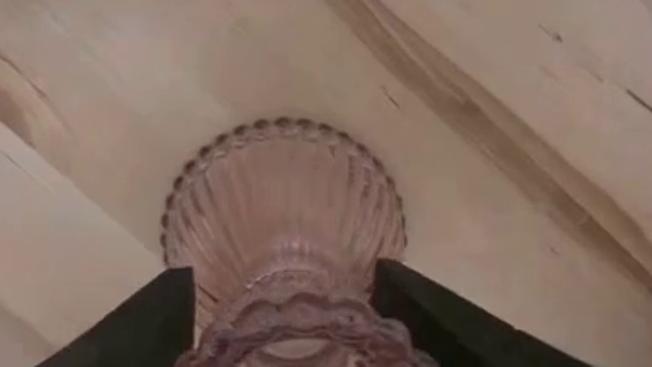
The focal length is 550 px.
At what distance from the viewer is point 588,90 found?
158 millimetres

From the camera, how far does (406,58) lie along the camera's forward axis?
0.152 m

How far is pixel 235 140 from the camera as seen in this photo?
146mm

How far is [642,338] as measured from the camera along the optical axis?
175 millimetres

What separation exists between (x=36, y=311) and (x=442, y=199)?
0.125 meters

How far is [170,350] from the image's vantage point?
7.4 cm

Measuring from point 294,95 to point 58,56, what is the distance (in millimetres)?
66

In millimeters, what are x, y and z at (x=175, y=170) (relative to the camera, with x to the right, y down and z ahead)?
(-43, -4, 152)

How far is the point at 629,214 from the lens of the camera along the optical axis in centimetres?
16.6

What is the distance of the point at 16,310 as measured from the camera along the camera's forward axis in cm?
15.6

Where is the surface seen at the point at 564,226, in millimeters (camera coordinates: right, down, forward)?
(65, 12, 165)

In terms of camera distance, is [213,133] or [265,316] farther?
[213,133]

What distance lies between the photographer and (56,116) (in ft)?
0.478

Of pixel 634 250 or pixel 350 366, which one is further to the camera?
pixel 634 250

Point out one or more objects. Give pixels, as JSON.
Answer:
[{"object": "pink ribbed glass holder", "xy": [281, 213]}]

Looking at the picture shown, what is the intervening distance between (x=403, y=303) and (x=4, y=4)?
0.425 feet

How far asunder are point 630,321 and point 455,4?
0.104 meters

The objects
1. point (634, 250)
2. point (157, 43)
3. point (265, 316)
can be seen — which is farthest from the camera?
point (634, 250)
